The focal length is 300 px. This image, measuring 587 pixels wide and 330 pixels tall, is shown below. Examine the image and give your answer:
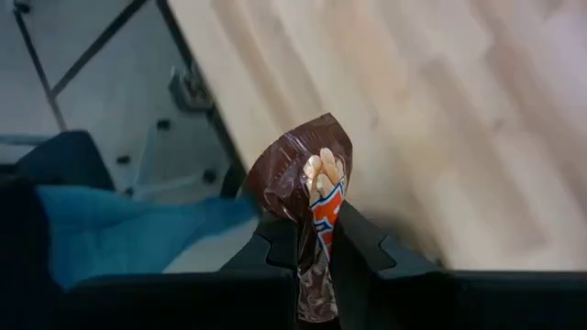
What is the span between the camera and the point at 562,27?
0.890ft

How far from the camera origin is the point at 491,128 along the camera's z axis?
0.301m

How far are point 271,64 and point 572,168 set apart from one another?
1.115 ft

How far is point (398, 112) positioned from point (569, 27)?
162 millimetres

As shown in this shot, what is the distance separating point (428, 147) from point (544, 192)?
0.113m

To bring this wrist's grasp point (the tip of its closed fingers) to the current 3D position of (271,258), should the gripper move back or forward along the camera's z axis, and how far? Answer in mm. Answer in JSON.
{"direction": "back", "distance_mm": 45}

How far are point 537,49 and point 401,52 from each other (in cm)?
12.3

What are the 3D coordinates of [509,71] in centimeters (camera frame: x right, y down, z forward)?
(21.3, -8.9, 29.1)

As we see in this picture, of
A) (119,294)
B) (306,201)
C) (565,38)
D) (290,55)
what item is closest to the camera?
(119,294)

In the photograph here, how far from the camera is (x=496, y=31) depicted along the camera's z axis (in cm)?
29.2

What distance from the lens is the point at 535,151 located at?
288 mm

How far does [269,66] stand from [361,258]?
0.367m

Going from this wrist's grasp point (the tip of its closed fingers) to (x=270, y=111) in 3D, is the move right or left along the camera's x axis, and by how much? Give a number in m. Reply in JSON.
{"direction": "left", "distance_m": 0.040}

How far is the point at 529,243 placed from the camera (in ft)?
0.975

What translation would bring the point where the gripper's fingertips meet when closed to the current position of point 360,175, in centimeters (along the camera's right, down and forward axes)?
(7.2, -0.3, 25.2)

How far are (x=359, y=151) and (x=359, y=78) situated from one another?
0.086 meters

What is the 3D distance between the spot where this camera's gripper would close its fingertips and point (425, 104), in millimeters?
267

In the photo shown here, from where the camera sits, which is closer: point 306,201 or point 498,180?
point 306,201

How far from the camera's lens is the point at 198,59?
0.443 metres

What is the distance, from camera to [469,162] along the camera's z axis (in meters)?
0.312

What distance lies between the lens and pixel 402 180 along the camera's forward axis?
0.342 m

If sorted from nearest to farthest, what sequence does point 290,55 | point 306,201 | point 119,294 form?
point 119,294 < point 306,201 < point 290,55

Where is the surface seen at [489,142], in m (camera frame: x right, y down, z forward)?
(0.201, -0.021, 0.303)

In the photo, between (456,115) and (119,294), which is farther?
(456,115)

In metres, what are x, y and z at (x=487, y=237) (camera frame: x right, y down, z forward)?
(0.205, 0.079, 0.312)

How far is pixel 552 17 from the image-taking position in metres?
0.274

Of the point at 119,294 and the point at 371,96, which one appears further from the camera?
the point at 371,96
